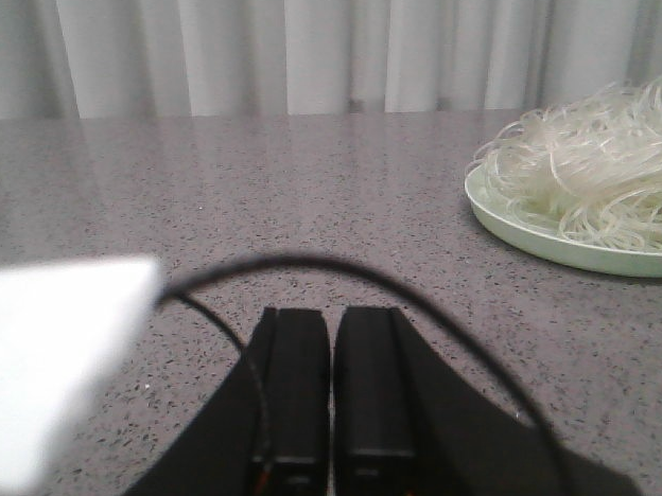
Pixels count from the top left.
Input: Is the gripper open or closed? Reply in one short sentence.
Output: The gripper looks closed, or very nearly so.
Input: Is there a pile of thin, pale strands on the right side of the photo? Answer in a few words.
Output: Yes, there is.
Input: If I'm looking through this camera, how far away is the surface at x=622, y=234 in centimeters? Answer in a sentence.
Output: I'd estimate 29.4 cm.
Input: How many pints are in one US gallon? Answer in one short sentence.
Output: There are eight pints in one US gallon.
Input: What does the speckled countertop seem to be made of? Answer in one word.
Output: Stone
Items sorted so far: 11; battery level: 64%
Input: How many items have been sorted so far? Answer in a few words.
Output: 11 items
